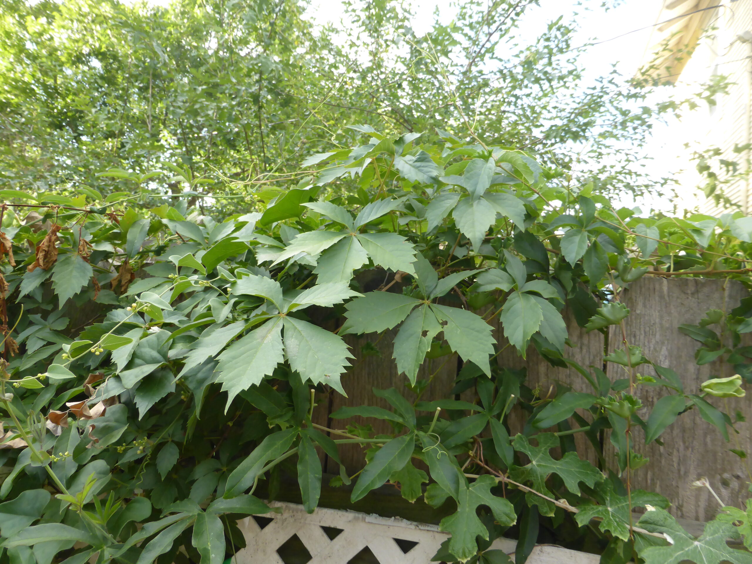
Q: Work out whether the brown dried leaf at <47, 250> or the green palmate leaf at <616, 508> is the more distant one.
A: the brown dried leaf
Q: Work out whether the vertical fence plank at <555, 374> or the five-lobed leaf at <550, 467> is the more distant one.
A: the vertical fence plank
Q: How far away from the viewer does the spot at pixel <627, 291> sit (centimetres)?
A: 82 cm
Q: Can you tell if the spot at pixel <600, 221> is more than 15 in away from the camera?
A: yes
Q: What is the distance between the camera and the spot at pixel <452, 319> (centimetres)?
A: 66 cm
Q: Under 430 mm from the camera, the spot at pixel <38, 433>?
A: no
